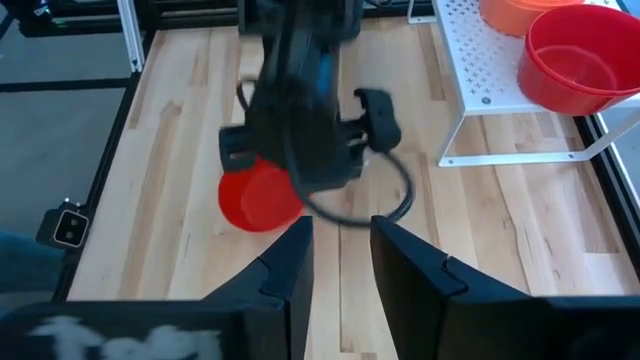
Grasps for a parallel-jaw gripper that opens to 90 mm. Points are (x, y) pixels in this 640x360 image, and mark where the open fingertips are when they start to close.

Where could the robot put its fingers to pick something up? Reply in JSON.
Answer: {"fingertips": [[397, 193], [422, 199]]}

